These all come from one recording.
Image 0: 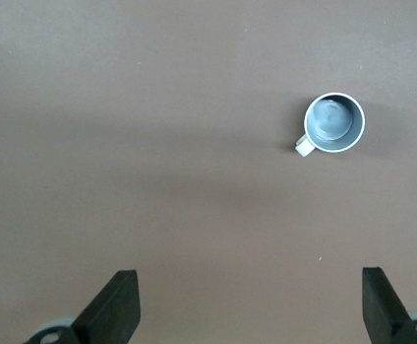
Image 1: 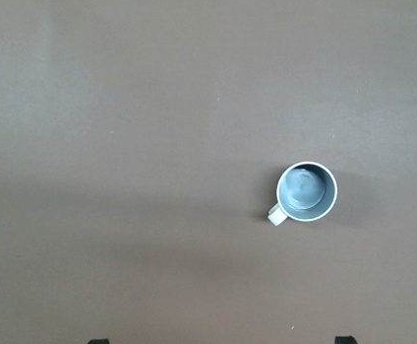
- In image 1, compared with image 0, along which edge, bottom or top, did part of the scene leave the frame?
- Bottom
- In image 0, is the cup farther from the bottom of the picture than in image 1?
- Yes
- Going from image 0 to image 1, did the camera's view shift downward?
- No
